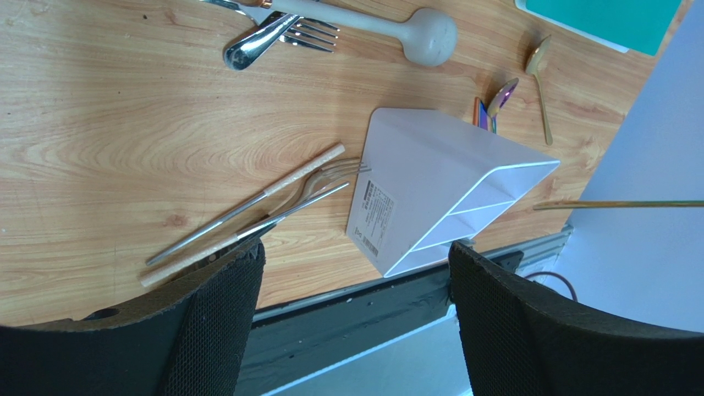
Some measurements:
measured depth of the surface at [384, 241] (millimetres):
328
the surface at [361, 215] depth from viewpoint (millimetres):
354
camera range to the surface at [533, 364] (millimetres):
76
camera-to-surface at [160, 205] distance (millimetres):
260
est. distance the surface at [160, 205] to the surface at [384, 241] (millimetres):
185
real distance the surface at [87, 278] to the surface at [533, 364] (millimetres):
295
